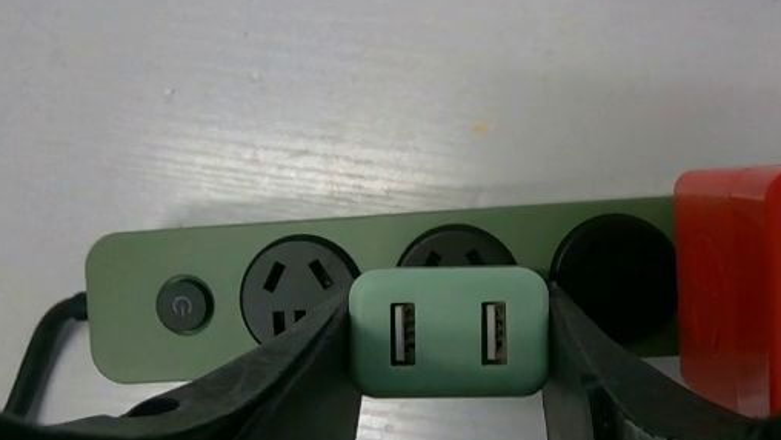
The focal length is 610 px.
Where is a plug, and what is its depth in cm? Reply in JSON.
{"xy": [437, 333], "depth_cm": 12.6}
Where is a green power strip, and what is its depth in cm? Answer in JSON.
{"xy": [132, 263], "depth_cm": 17.6}
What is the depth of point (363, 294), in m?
0.127
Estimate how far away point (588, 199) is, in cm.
19.6
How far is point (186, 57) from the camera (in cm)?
20.3
